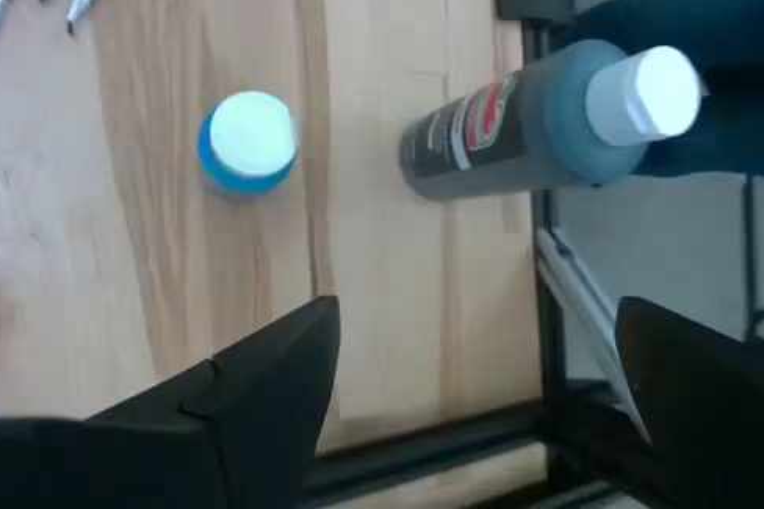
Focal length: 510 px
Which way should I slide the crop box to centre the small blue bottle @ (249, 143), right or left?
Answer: Left.
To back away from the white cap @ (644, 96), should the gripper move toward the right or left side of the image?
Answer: Left.
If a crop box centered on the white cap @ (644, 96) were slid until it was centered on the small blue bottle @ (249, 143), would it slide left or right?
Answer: Left.
